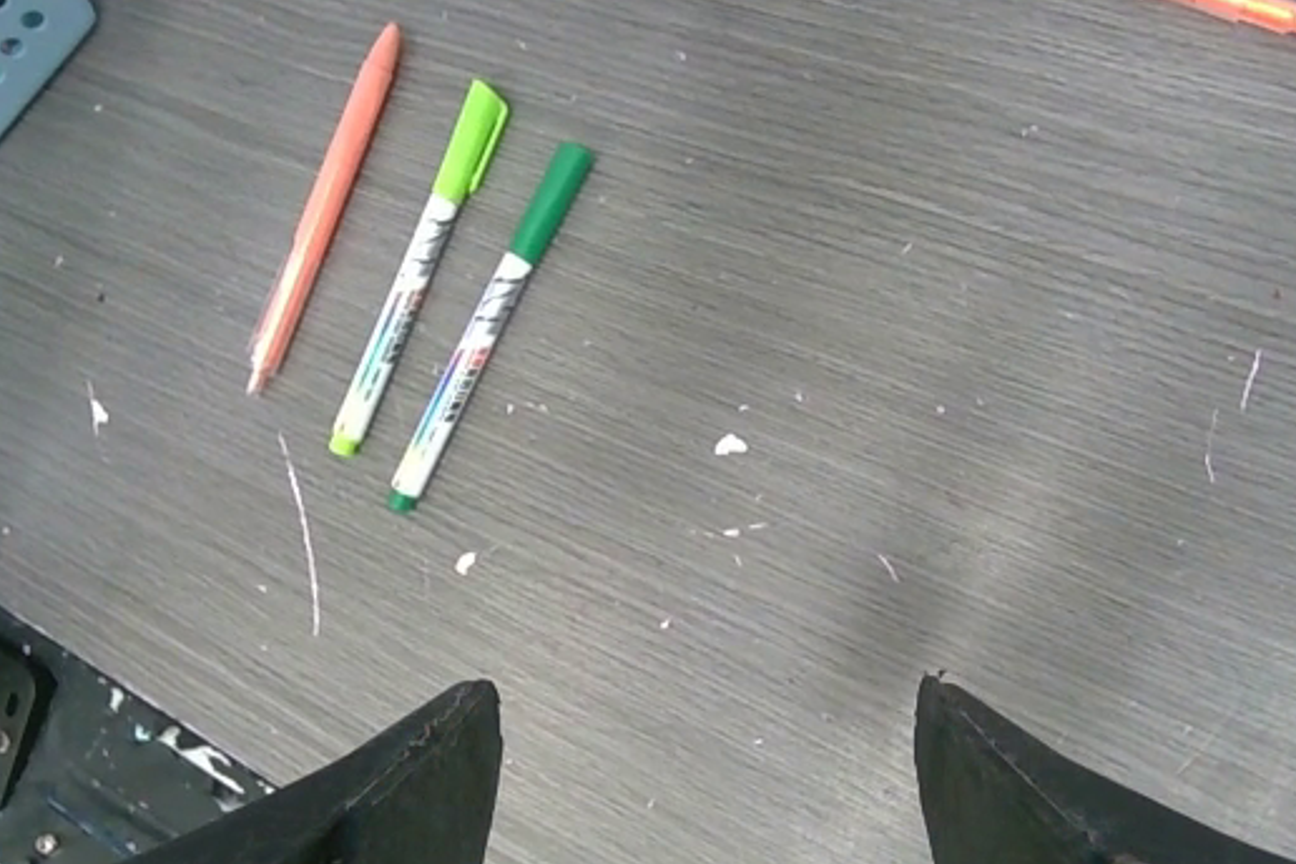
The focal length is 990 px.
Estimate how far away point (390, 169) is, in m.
0.36
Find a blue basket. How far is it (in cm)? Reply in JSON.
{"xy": [3, 23], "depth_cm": 38.2}
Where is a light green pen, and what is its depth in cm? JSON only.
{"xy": [483, 119], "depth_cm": 33.9}
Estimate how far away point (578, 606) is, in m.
0.34
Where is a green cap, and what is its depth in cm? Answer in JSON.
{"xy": [571, 162], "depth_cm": 32.9}
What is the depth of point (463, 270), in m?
0.35
